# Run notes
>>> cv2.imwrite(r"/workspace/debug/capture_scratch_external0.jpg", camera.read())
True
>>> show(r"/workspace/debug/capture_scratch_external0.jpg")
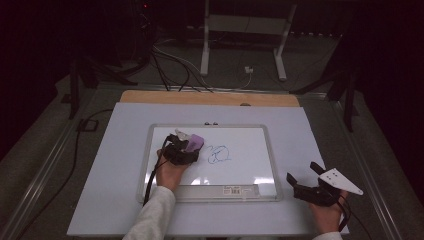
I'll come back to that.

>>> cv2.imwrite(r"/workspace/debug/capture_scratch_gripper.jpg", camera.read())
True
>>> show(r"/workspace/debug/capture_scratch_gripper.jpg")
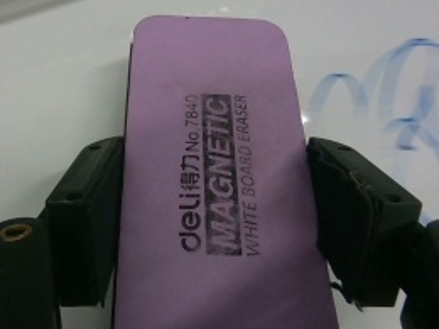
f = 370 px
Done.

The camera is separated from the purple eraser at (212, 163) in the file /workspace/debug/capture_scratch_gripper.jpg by 9.0 centimeters.
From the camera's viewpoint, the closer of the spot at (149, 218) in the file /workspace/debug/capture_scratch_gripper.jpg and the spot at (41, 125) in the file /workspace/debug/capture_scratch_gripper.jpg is the spot at (149, 218) in the file /workspace/debug/capture_scratch_gripper.jpg.
